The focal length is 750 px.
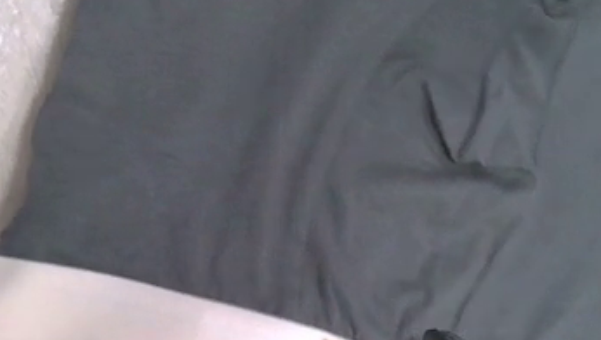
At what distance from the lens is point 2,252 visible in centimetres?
21.0

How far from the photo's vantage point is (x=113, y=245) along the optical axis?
228 mm

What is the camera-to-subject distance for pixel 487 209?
314mm

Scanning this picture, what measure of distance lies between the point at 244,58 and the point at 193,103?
24mm

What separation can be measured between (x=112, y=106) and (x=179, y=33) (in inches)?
1.26

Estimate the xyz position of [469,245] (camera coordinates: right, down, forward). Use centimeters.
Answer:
(6.8, 3.1, 31.0)

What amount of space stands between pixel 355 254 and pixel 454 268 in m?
0.051

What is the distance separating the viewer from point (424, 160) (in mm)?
294

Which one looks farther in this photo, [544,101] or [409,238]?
[544,101]

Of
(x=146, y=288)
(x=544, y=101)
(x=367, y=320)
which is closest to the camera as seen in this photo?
(x=146, y=288)

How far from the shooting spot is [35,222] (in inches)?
8.44

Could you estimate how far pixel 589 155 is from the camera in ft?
1.136

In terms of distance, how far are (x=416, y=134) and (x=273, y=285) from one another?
81 millimetres

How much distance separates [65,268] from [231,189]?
0.199 feet

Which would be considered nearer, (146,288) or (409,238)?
(146,288)

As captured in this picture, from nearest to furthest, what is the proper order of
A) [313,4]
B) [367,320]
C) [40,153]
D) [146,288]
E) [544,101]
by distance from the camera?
[40,153], [146,288], [313,4], [367,320], [544,101]

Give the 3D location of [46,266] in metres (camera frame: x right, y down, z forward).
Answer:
(-0.076, 0.029, 0.217)

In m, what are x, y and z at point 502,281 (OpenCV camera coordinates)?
(0.085, 0.048, 0.323)

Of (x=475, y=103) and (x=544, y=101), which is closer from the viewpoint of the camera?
(x=475, y=103)

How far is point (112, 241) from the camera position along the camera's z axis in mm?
228

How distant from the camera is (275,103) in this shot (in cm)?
25.6

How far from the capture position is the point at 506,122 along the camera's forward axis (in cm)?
31.7
